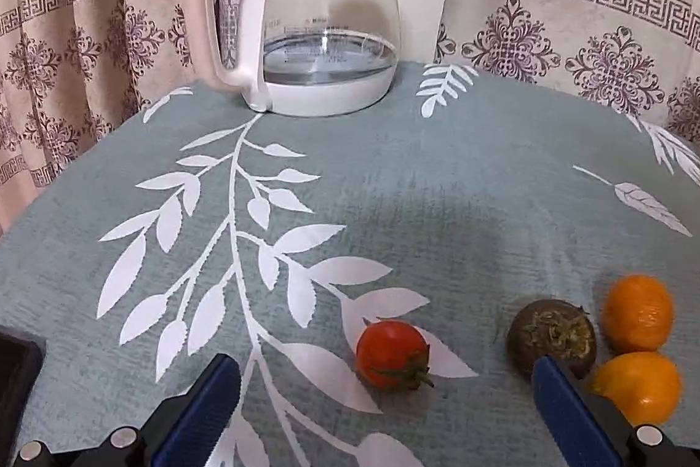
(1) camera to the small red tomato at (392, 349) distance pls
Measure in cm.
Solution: Estimated at 13.3 cm.
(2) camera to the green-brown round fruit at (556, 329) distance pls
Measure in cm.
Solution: Estimated at 14.3 cm.
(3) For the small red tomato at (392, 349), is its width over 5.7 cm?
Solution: no
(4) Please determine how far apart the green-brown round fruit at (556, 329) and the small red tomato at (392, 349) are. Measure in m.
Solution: ~0.069 m
